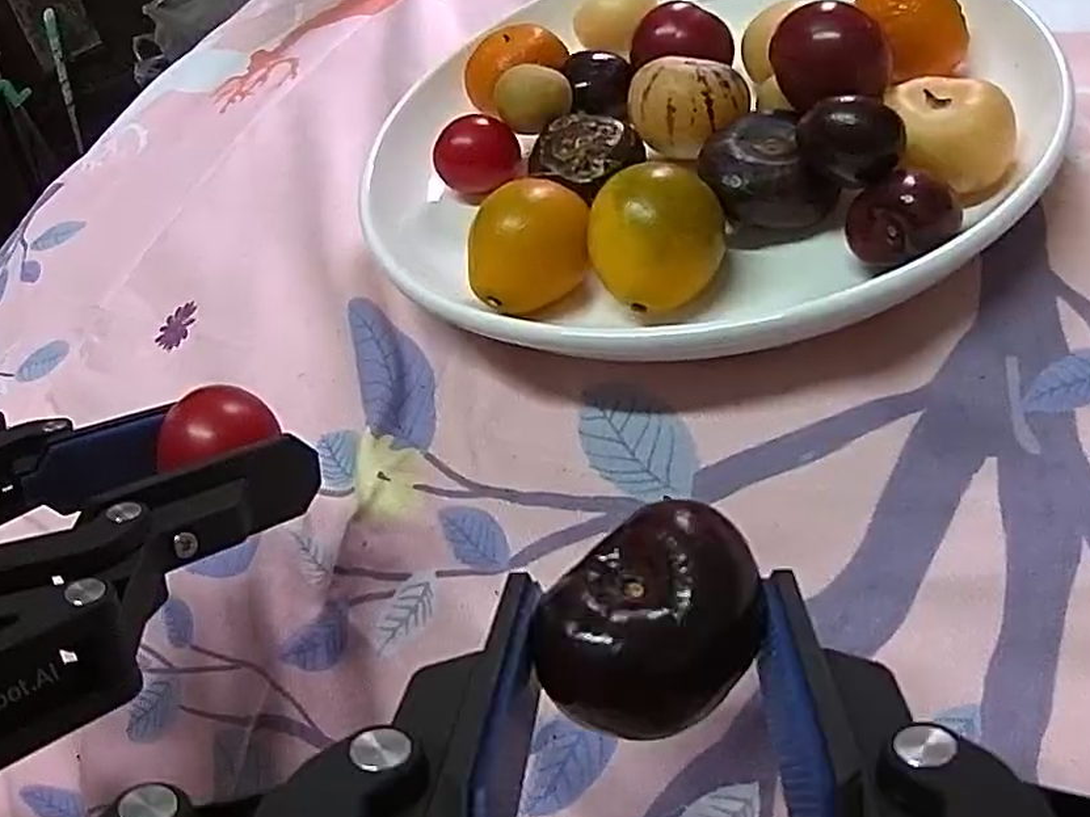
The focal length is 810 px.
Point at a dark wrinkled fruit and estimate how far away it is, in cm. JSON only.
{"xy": [640, 639], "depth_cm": 9.9}
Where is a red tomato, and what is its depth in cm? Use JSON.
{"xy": [218, 420], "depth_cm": 15.7}
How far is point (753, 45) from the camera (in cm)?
28.3
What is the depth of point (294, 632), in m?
0.198
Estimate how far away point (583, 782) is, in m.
0.160
